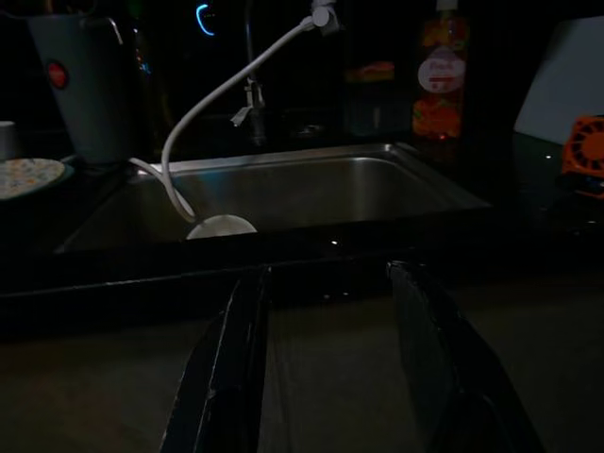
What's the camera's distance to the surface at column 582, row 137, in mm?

409 millimeters or so.

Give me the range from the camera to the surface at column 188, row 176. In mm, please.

Around 722 millimeters.

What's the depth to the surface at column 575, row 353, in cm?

About 45.6 centimeters.

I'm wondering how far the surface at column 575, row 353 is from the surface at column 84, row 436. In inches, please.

Estimated: 22.4 inches.

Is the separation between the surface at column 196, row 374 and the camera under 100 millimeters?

yep

